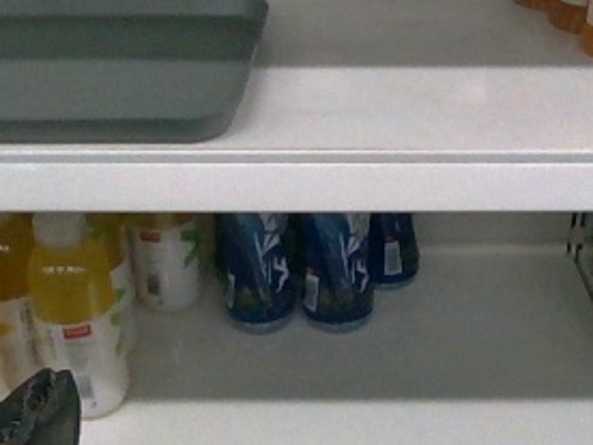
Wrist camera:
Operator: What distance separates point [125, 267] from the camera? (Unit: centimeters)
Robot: around 75.1 centimeters
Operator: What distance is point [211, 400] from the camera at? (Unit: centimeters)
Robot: around 76.1 centimeters
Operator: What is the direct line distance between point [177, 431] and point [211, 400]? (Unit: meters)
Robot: around 0.043 meters
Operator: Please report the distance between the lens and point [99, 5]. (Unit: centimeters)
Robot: around 72.1 centimeters
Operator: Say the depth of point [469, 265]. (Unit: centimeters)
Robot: around 92.1 centimeters
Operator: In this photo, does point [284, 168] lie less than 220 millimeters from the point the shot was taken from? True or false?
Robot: false
